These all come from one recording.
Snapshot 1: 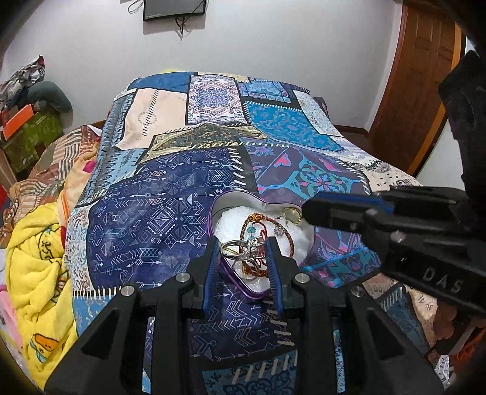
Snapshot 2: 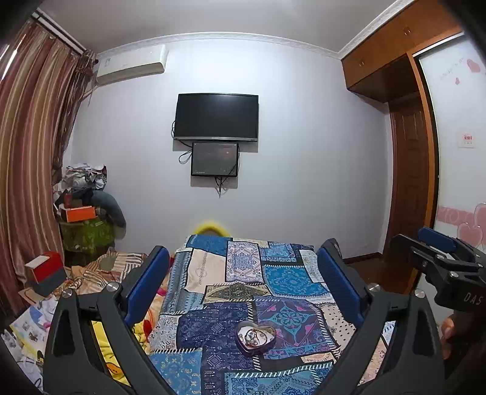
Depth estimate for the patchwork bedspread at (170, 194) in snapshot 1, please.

It's roughly 19.9 centimeters from the lens.

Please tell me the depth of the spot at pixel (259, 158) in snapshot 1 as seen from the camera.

The camera is 24.8 centimeters from the spot at pixel (259, 158) in snapshot 1.

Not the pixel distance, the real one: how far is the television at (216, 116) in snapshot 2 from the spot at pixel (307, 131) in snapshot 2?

Looks like 87.7 centimeters.

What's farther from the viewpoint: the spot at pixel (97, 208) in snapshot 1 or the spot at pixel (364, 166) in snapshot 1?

The spot at pixel (364, 166) in snapshot 1, by depth.

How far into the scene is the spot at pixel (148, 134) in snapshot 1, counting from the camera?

The depth is 38.4 centimeters.

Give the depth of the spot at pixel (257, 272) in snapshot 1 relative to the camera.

14.3 centimeters, roughly.

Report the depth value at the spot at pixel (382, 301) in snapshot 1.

About 14.3 centimeters.

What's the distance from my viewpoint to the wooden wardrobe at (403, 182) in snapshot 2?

Estimated at 155.7 centimeters.

